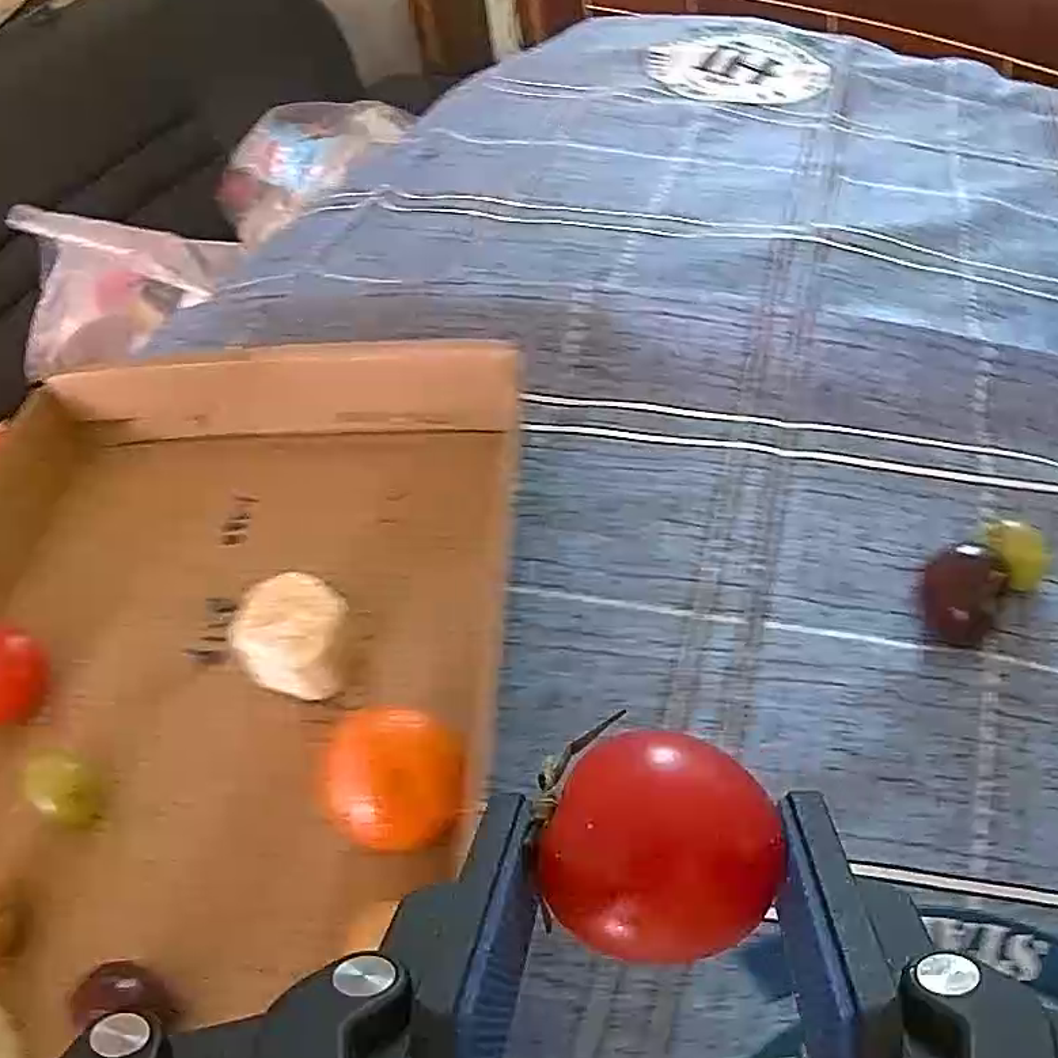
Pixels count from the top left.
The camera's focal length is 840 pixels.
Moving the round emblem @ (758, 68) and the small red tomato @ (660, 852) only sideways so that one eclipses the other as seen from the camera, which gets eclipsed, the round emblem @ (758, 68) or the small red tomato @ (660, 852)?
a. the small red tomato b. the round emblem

b.

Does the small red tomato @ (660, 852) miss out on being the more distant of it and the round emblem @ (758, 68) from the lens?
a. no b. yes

b.

